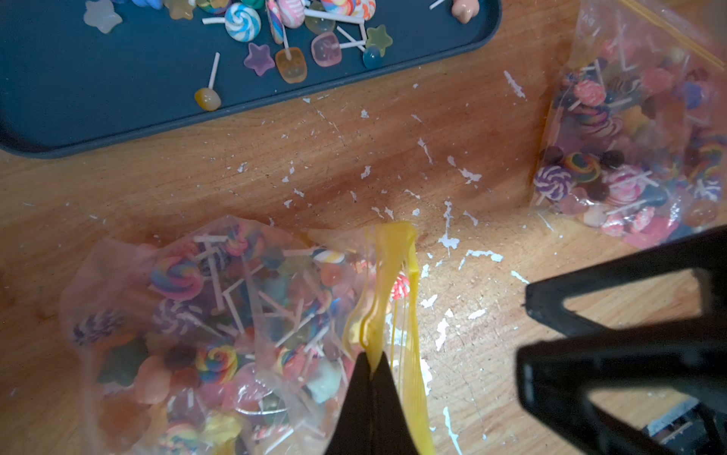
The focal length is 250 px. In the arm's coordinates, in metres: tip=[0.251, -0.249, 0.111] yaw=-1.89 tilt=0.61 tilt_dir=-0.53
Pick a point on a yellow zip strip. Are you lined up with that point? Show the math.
Yellow zip strip: at (667, 25)
Spot straight below the gripper: (349, 309)
Gap right in the picture ≈ 0.280 m
Gap up in the picture ≈ 0.225 m
Picture right, in the arm's axes = (cos(yaw), sin(yaw)) = (cos(-1.89), sin(-1.89)) = (-0.314, -0.949)
Picture up, in the arm's axes = (-sin(yaw), cos(yaw)) = (0.949, -0.314)
Move = gap right * picture right + gap up * picture up = 0.280 * (-0.314, -0.949) + 0.225 * (0.949, -0.314) = (0.126, -0.336) m
Goal = tip + move = (0.251, -0.249) + (0.126, -0.336) = (0.377, -0.585) m
Distance to move = sqrt(0.126^2 + (-0.336)^2) = 0.359 m
Lined up (within 0.02 m)? 0.359 >= 0.02, so no
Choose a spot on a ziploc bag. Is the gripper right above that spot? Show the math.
Ziploc bag: at (218, 330)
Spot straight below the gripper: (349, 309)
Gap right in the picture ≈ -0.083 m
Gap up in the picture ≈ -0.005 m
Picture right, in the arm's axes = (cos(yaw), sin(yaw)) = (cos(-1.89), sin(-1.89)) = (-0.314, -0.949)
Picture up, in the arm's axes = (-sin(yaw), cos(yaw)) = (0.949, -0.314)
Move = gap right * picture right + gap up * picture up = -0.083 * (-0.314, -0.949) + (-0.005) * (0.949, -0.314) = (0.021, 0.080) m
Goal = tip + move = (0.251, -0.249) + (0.021, 0.080) = (0.272, -0.169) m
Distance to move = sqrt(0.021^2 + 0.080^2) = 0.083 m
Lined up (within 0.02 m)? 0.083 >= 0.02, so no
